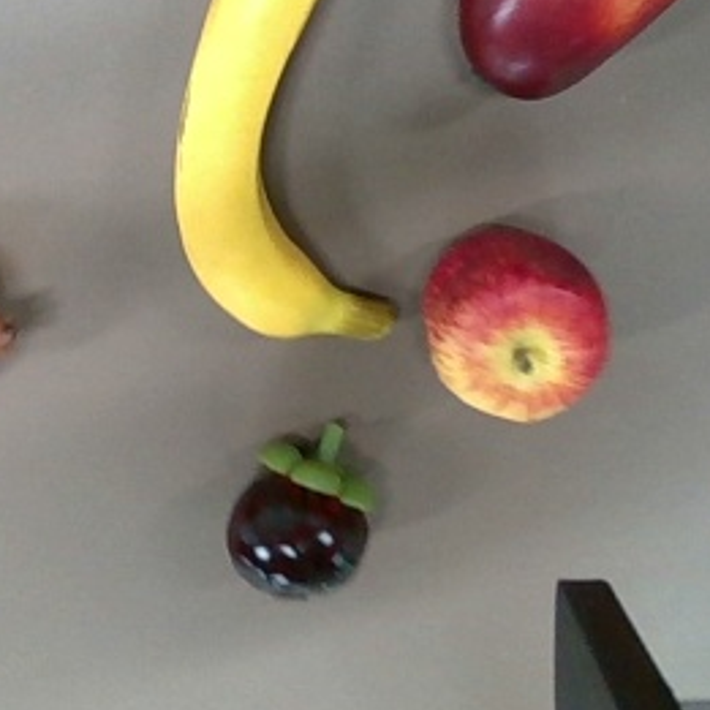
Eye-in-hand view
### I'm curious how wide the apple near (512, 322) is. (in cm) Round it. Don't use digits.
Seven centimetres.

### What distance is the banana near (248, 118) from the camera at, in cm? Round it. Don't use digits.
Thirty-nine centimetres.

